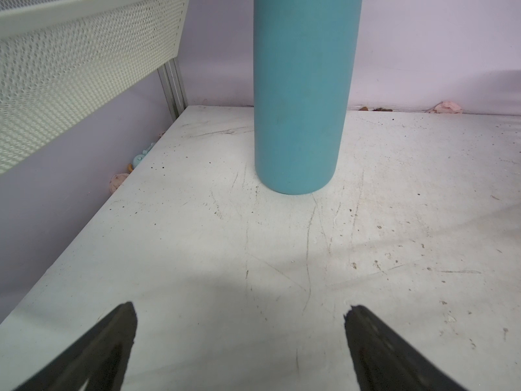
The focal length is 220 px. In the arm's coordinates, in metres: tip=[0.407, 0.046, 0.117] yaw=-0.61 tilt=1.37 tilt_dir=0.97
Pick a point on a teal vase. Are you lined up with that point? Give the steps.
Teal vase: pixel (304, 31)
Where the gripper would land if lowered vertically: (255, 381)
Offset right in the picture ≈ 0.051 m
Offset up in the picture ≈ 0.145 m
Picture right, in the arm's axes = (cos(yaw), sin(yaw)) = (cos(-0.61), sin(-0.61)) = (0.820, -0.573)
Picture up, in the arm's axes = (-sin(yaw), cos(yaw)) = (0.573, 0.820)
Move = offset right * picture right + offset up * picture up = 0.051 * (0.820, -0.573) + 0.145 * (0.573, 0.820) = (0.125, 0.090) m
Target = tip + move = (0.407, 0.046) + (0.125, 0.090) = (0.532, 0.136) m
Distance to move = sqrt(0.125^2 + 0.090^2) = 0.154 m
Lined up (within 0.02 m)? 0.154 >= 0.02, so no
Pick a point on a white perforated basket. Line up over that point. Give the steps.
White perforated basket: pixel (35, 61)
Where the gripper would land if lowered vertically: (255, 381)
Offset right in the picture ≈ -0.089 m
Offset up in the picture ≈ 0.071 m
Picture right, in the arm's axes = (cos(yaw), sin(yaw)) = (cos(-0.61), sin(-0.61)) = (0.820, -0.573)
Picture up, in the arm's axes = (-sin(yaw), cos(yaw)) = (0.573, 0.820)
Move = offset right * picture right + offset up * picture up = -0.089 * (0.820, -0.573) + 0.071 * (0.573, 0.820) = (-0.032, 0.109) m
Target = tip + move = (0.407, 0.046) + (-0.032, 0.109) = (0.375, 0.155) m
Distance to move = sqrt((-0.032)^2 + 0.109^2) = 0.114 m
Lined up to begin with (within 0.02 m)? 0.114 >= 0.02, so no
